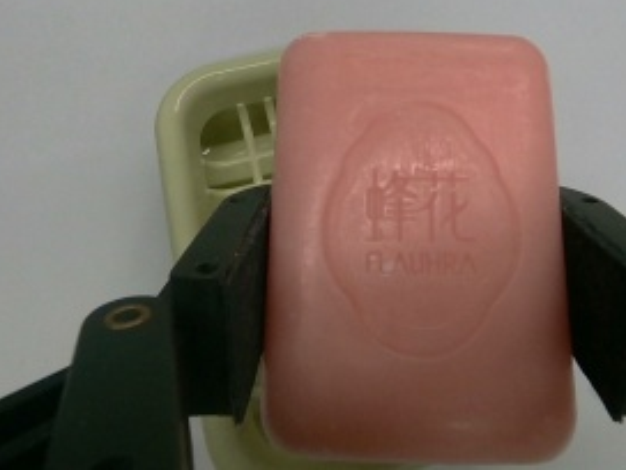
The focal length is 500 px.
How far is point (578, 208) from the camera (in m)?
0.088
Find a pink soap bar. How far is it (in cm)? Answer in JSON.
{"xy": [420, 349], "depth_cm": 7.9}
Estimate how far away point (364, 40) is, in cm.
9.0
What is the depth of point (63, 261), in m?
0.161
